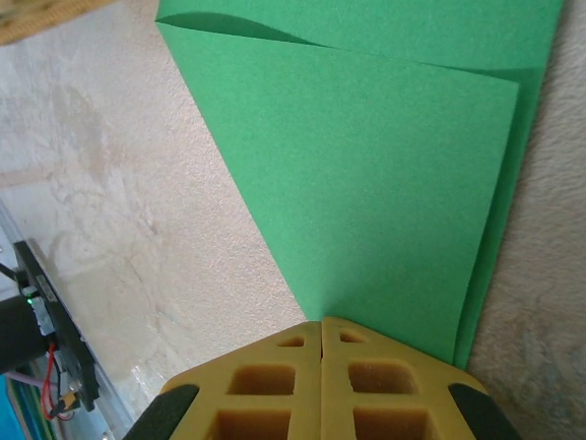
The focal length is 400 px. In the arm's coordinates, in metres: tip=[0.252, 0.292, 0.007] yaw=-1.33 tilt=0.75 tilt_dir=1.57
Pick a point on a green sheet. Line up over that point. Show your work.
Green sheet: at (472, 12)
Going straight down, the gripper lands at: (326, 337)
Gap right in the image: about 0.029 m
Gap up in the image: about 0.067 m
Image right, in the arm's axes = (cos(yaw), sin(yaw)) = (cos(-1.33), sin(-1.33)) = (0.238, -0.971)
Image up, in the arm's axes = (-sin(yaw), cos(yaw)) = (0.971, 0.238)
Move = gap right * image right + gap up * image up = 0.029 * (0.238, -0.971) + 0.067 * (0.971, 0.238) = (0.072, -0.012) m
Target = tip + move = (0.252, 0.292) + (0.072, -0.012) = (0.324, 0.280) m
Length of the move = sqrt(0.072^2 + (-0.012)^2) = 0.073 m
Already lined up (within 0.02 m)? 0.073 >= 0.02, so no
